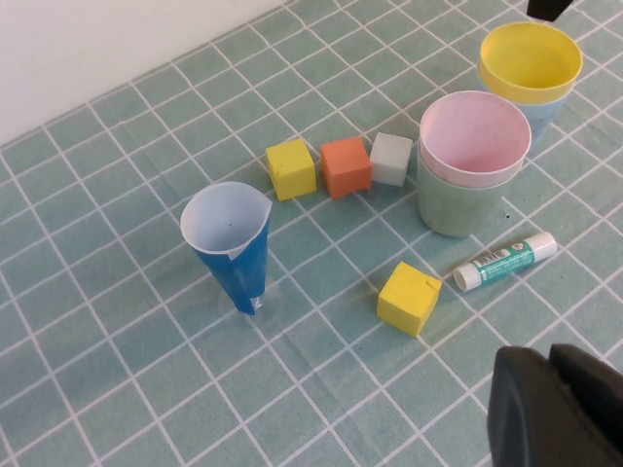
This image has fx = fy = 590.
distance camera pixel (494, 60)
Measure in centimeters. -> Estimated at 47.5 cm.
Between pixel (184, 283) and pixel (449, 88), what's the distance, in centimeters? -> Somewhere around 32.2 cm.
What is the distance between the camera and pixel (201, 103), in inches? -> Close to 23.3 in.
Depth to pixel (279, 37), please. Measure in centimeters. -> Roughly 64.0 cm.
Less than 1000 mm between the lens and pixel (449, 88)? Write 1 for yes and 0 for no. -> 1
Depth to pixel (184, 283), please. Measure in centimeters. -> 48.4 cm.
